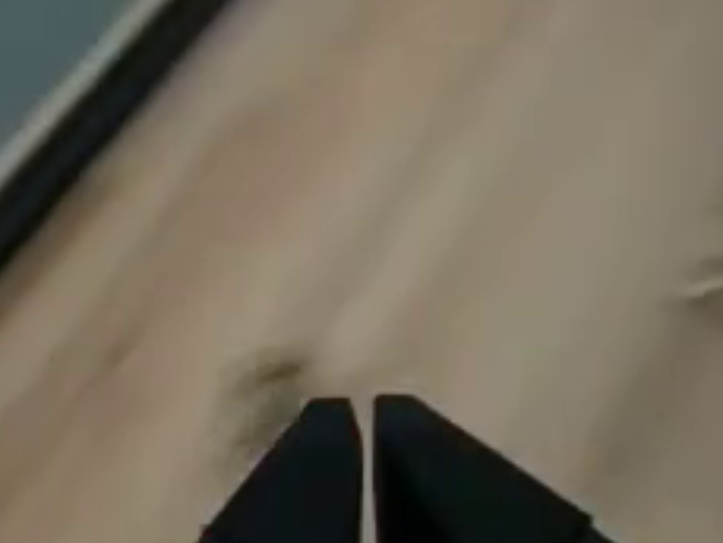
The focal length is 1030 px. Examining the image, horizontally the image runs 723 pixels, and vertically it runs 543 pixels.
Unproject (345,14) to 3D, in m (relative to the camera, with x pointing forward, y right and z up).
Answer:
(0.512, -0.009, 0.129)

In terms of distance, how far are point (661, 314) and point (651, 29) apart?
15.7 centimetres

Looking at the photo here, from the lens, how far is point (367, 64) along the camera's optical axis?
1.633ft

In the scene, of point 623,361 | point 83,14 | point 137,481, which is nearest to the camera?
point 137,481

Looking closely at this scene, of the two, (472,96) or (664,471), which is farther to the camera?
(472,96)

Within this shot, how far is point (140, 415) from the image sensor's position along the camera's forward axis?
405 mm

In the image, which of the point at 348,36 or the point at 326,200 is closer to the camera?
the point at 326,200

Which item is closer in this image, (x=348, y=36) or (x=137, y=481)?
(x=137, y=481)

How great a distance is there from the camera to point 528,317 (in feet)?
1.438

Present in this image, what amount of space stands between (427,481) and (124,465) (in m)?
0.332

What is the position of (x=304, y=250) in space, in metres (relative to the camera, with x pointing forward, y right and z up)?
(0.446, -0.026, 0.009)

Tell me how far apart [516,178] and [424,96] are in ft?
0.197

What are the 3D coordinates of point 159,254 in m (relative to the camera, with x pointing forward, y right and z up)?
(0.441, -0.089, 0.008)

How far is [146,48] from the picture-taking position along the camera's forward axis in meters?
0.483

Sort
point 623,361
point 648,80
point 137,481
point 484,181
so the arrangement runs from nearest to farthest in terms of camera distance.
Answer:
point 137,481 < point 623,361 < point 484,181 < point 648,80

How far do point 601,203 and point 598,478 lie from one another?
12.7cm

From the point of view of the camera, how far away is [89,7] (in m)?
1.645

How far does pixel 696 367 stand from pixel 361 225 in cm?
15.0

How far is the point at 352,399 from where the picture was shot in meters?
0.415

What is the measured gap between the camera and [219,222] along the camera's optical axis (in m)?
0.451

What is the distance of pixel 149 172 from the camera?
46.1cm

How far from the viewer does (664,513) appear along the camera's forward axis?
40.2 cm

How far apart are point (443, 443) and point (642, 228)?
1.272 ft
